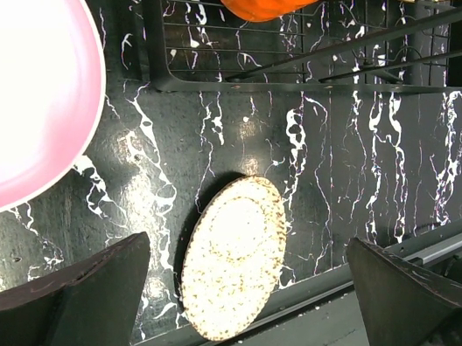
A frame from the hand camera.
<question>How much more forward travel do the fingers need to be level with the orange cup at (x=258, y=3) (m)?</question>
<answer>0.192 m.</answer>
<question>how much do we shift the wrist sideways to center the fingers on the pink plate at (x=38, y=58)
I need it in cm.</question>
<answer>15.0 cm left.</answer>
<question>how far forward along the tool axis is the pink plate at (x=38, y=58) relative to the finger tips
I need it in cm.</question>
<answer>14.5 cm.</answer>
